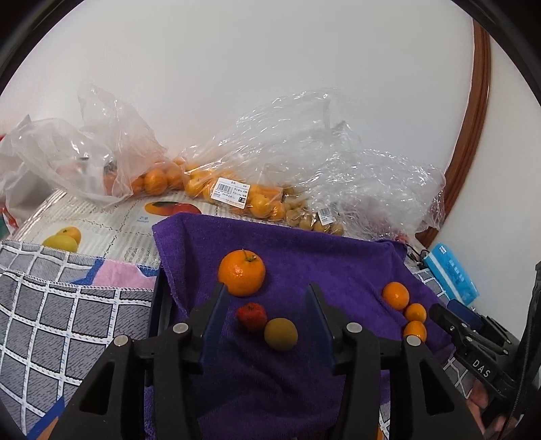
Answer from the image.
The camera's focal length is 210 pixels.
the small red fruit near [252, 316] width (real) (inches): 1
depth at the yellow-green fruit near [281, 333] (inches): 6
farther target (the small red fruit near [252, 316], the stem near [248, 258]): stem
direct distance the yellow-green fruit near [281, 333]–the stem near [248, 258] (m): 0.07
